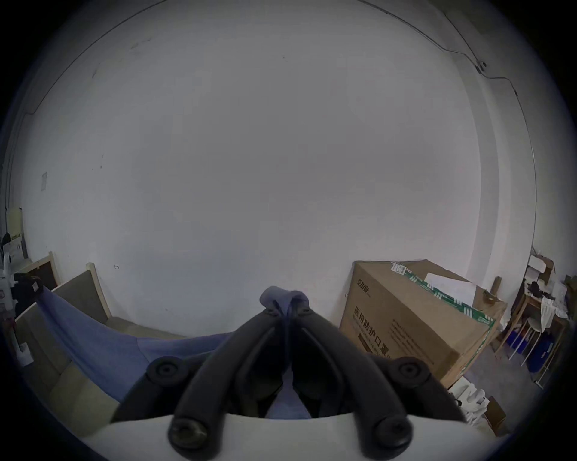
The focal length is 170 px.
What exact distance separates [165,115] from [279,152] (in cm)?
54.9

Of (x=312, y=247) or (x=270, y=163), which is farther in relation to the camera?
(x=312, y=247)

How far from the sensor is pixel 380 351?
45.5 centimetres

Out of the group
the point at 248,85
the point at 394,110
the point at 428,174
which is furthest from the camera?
the point at 428,174

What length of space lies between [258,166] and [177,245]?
472 millimetres

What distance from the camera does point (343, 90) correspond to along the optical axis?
0.57 m

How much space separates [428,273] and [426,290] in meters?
0.22

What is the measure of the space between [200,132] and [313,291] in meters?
0.85

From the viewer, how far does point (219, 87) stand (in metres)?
0.51

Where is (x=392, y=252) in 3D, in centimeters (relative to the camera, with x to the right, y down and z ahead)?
(52.7, 11.1, 76.2)

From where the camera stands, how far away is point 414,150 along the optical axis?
0.66m

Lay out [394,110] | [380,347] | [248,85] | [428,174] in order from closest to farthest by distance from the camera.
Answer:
[380,347] → [248,85] → [394,110] → [428,174]

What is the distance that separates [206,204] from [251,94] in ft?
1.60

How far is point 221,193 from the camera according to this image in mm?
612

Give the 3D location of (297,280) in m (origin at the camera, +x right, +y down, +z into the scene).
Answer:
(0.041, 0.217, 0.728)

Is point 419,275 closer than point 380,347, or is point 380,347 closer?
point 380,347

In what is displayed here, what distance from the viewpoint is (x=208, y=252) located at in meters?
0.65

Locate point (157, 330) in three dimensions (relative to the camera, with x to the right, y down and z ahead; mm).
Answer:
(-760, 582, 684)

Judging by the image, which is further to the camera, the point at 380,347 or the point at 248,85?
the point at 248,85

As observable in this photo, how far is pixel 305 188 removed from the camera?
0.65 metres

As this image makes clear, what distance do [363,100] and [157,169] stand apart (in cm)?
96.1

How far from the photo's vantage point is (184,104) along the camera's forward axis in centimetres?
50.4

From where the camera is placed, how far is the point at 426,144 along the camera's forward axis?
0.66 meters
